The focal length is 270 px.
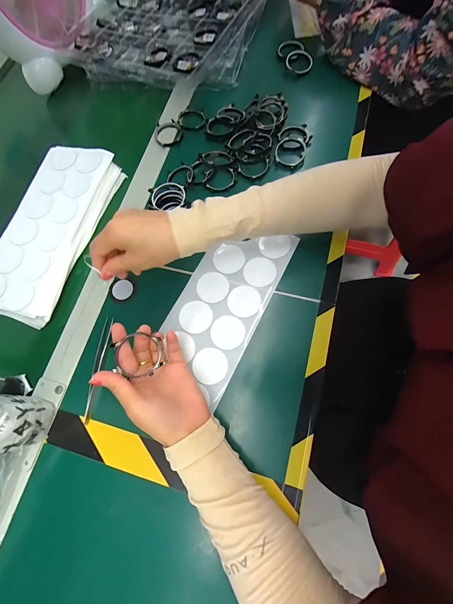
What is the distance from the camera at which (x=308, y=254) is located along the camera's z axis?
367 millimetres

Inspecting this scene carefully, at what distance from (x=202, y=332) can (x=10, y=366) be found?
68.4 cm

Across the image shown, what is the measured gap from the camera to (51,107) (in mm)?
617

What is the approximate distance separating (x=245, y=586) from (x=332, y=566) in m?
0.89

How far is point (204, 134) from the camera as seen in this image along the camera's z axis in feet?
1.50

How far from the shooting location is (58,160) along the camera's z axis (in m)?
0.45

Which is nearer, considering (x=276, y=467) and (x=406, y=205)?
(x=406, y=205)

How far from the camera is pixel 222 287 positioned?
0.37 meters

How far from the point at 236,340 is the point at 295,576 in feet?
0.70

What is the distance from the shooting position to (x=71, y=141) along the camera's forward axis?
2.241 feet

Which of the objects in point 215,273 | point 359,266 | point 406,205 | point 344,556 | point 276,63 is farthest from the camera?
point 359,266

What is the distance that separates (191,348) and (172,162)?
31.6 cm

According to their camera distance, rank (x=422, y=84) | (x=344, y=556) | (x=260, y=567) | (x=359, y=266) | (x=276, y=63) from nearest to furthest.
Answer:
1. (x=260, y=567)
2. (x=422, y=84)
3. (x=276, y=63)
4. (x=344, y=556)
5. (x=359, y=266)

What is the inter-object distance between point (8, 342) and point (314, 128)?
86.4cm

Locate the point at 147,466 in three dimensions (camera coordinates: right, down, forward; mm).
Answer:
(-90, 186, 311)

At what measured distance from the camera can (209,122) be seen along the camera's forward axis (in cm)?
45.6

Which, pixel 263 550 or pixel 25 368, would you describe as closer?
pixel 263 550

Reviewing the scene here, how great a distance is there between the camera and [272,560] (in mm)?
227

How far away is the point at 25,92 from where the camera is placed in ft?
1.84

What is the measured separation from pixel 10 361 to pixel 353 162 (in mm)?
893

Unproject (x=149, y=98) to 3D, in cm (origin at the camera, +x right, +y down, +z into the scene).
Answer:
(-15.4, -40.6, 54.9)

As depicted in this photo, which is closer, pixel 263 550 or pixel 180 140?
pixel 263 550

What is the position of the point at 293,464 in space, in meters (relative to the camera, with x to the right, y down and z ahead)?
(0.072, 0.174, 0.293)
